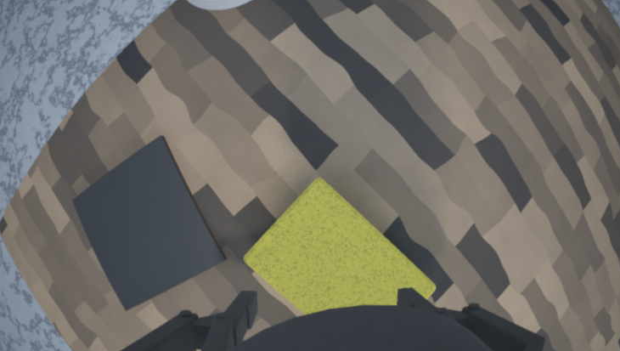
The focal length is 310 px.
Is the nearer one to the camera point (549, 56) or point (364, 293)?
point (364, 293)

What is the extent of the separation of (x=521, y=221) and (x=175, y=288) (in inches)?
11.56

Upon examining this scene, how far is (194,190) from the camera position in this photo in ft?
0.732

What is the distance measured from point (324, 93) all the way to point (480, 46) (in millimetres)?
148

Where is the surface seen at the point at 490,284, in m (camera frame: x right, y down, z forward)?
(0.153, 0.091, 0.223)

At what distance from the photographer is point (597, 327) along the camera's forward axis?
22.1 cm

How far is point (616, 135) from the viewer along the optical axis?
228 mm

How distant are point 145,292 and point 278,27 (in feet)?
0.778

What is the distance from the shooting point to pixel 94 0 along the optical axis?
112.9 centimetres

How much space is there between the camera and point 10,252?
0.219 meters

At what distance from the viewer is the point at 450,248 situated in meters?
0.223

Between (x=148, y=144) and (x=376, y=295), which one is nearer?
(x=376, y=295)

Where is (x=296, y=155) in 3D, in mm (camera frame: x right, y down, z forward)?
(-9, -15, 225)

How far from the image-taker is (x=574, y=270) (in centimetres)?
22.3

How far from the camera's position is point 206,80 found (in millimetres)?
226

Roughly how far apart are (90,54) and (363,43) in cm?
145.6
